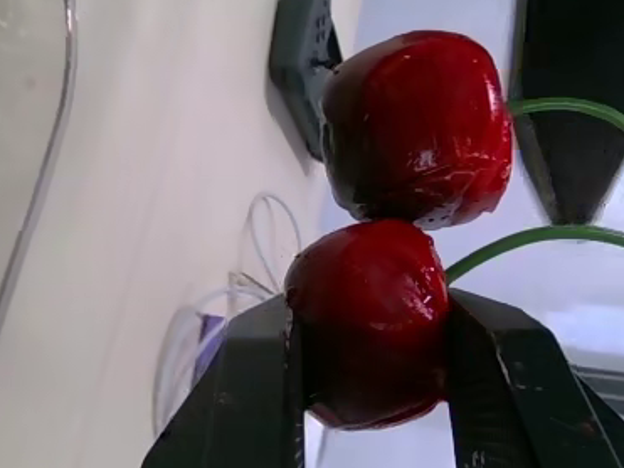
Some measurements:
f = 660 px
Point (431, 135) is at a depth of 10 centimetres.
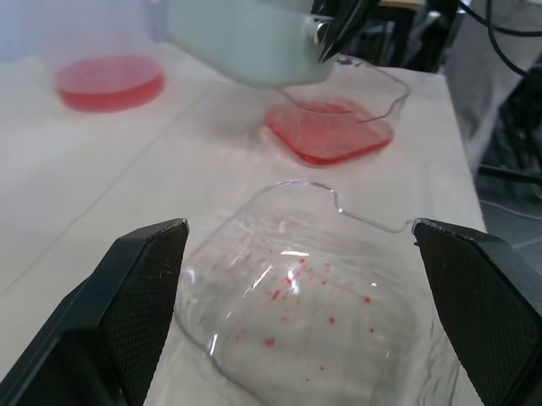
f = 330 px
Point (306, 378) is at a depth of 21 centimetres.
